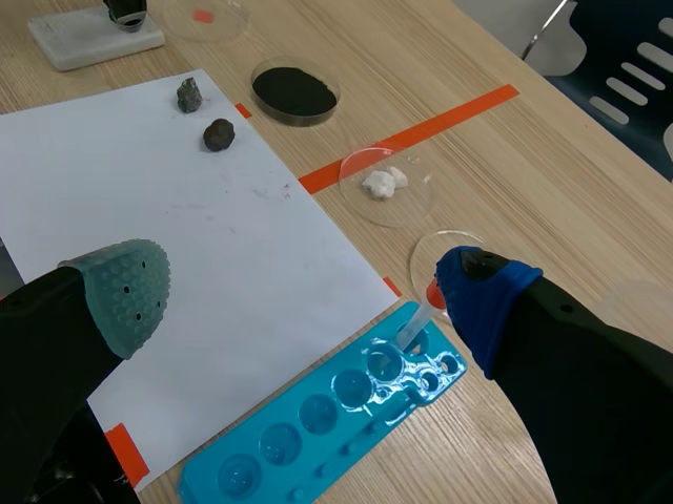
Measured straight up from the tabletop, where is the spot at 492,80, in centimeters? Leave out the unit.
0.0
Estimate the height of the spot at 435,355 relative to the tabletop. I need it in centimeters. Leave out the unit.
7.2
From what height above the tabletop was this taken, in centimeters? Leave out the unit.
28.4
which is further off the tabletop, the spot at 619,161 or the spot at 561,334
spot at 561,334
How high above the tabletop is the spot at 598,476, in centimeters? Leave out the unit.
21.4
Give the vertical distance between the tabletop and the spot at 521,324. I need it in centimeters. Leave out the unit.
20.8
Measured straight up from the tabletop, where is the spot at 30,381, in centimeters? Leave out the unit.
19.6
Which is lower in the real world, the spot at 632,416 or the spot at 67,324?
spot at 67,324
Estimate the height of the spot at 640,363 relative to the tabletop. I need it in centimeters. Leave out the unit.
23.2
